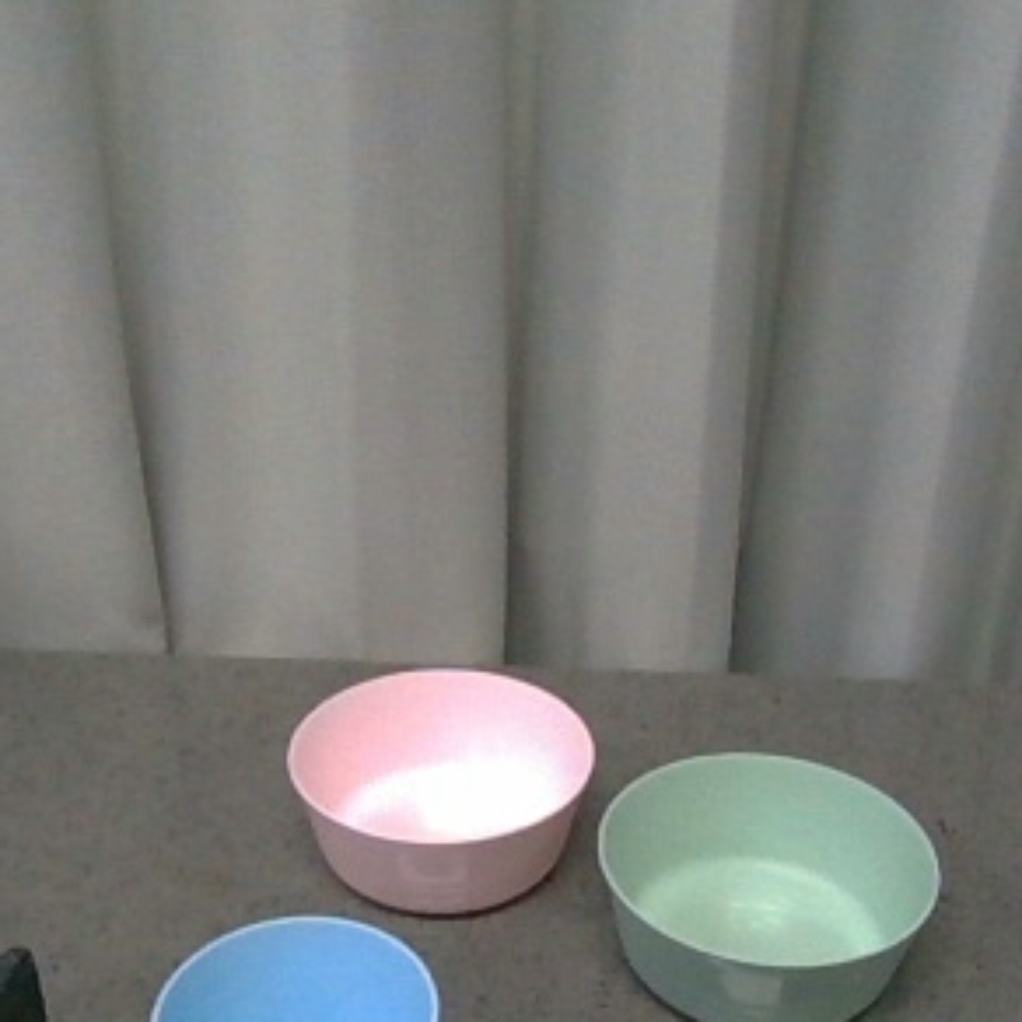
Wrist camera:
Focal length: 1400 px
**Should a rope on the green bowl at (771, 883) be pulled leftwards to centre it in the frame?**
Yes

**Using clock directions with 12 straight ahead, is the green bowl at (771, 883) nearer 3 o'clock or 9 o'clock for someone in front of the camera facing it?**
9 o'clock

